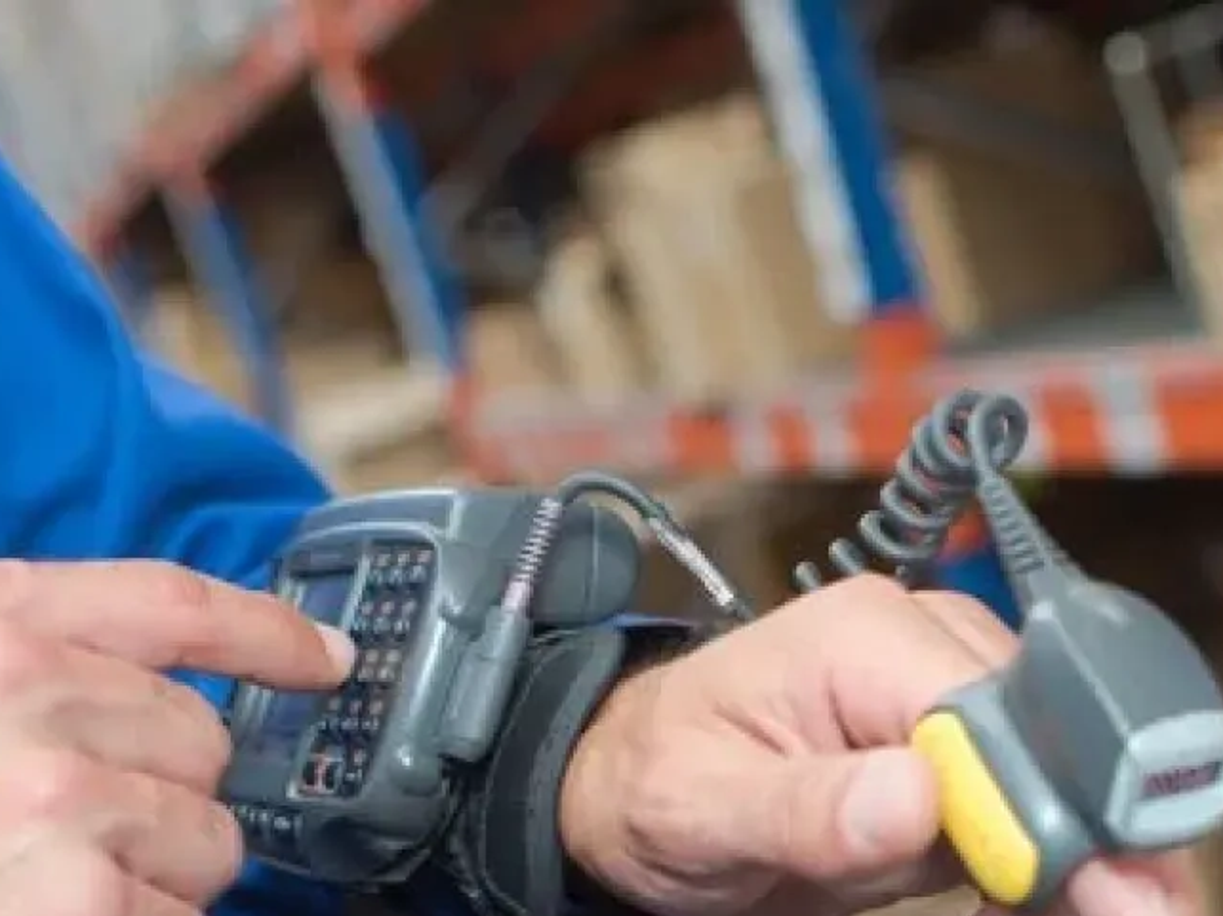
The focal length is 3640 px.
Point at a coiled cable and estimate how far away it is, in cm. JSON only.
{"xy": [928, 488], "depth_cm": 84.5}
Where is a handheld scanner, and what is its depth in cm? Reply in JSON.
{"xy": [1082, 743], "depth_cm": 72.0}
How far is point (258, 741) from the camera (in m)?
0.868
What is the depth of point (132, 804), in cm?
75.3
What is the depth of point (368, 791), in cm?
84.4
